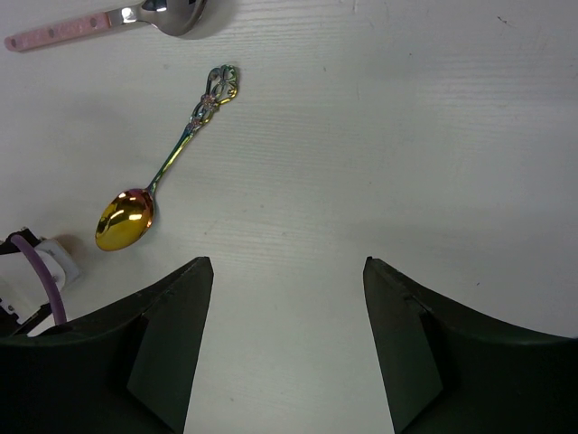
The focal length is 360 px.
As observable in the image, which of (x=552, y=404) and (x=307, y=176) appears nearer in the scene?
(x=552, y=404)

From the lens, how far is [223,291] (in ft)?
1.112

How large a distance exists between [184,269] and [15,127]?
1.102 ft

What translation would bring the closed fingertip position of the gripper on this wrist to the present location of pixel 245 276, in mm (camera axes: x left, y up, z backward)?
(37, -35, -176)

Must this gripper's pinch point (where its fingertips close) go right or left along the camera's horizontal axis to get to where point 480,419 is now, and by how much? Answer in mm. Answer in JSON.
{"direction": "right", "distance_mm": 35}

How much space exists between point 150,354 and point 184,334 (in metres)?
0.027

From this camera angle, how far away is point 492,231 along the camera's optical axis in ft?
0.817

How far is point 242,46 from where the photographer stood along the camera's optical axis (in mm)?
256

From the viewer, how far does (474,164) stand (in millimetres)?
238

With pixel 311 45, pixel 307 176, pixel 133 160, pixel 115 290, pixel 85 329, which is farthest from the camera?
pixel 115 290

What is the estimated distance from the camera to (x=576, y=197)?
22.7 cm

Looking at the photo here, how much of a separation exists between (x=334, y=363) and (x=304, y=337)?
0.122 ft

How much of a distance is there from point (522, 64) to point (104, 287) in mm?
418

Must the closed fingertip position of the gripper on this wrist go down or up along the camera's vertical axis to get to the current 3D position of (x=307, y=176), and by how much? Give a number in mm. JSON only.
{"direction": "up", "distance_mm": 51}

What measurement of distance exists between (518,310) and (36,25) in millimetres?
453

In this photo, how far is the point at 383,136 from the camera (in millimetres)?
249

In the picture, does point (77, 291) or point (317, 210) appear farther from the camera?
point (77, 291)

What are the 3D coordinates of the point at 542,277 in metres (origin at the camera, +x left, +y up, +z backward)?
(-0.182, -0.044, -0.250)

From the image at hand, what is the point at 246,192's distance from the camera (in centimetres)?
29.5

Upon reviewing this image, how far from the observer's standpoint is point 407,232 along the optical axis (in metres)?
0.267

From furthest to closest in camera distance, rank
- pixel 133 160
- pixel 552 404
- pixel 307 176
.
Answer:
pixel 133 160 → pixel 307 176 → pixel 552 404

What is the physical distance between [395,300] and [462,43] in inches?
7.42

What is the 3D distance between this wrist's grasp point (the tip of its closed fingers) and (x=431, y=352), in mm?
78

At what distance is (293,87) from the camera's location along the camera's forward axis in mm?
256

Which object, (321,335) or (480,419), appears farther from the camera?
(321,335)

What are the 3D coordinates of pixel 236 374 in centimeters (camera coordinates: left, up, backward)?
(5.2, -16.7, -37.2)

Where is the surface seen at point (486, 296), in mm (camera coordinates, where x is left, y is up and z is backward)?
(-151, -61, -266)
